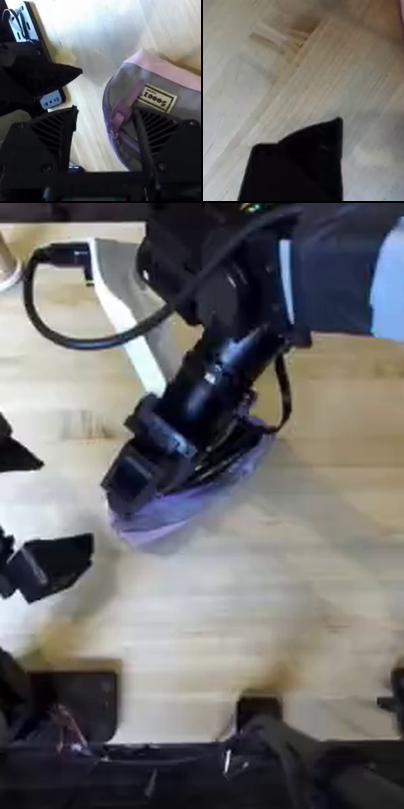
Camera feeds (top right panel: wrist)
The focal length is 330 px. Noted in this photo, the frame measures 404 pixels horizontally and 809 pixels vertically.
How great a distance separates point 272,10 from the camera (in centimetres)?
31.1

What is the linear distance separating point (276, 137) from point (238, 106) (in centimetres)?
4.5

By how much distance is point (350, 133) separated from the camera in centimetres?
28.1

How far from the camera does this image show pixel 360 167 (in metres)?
0.276

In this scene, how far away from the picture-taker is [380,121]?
0.911ft

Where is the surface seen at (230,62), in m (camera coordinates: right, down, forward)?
(-0.066, -0.034, 0.313)

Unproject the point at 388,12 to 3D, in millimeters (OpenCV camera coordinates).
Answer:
(76, -78, 288)

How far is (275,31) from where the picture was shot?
0.308m

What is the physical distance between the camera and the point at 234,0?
320mm

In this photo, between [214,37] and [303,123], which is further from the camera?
[214,37]

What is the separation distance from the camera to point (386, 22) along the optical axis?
287mm

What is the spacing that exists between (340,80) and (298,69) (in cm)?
3.9

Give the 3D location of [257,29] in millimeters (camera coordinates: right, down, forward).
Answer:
(-41, -65, 311)

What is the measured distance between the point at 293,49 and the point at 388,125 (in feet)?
0.358

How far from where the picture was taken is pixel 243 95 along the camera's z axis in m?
0.306

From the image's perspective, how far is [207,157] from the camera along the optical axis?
30.5cm

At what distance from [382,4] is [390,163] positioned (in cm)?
14.0

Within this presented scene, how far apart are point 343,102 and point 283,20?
0.307 ft

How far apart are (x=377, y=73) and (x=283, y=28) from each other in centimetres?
9.5

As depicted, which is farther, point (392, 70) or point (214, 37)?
point (214, 37)
